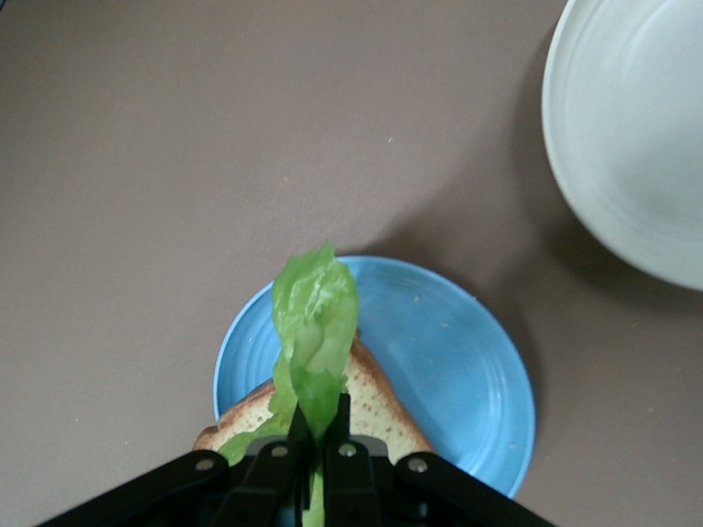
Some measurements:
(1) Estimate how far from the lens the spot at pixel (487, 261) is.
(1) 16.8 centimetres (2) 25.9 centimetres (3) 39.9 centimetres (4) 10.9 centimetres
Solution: 2
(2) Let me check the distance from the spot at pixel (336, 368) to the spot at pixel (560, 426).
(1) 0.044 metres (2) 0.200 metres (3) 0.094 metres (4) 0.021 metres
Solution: 2
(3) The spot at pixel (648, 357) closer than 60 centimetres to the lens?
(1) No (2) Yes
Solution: 2
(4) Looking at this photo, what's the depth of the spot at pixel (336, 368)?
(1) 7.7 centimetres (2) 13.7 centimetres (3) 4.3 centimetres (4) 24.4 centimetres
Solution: 2
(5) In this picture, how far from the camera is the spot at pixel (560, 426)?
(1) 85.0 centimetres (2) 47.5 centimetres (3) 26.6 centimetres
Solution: 3
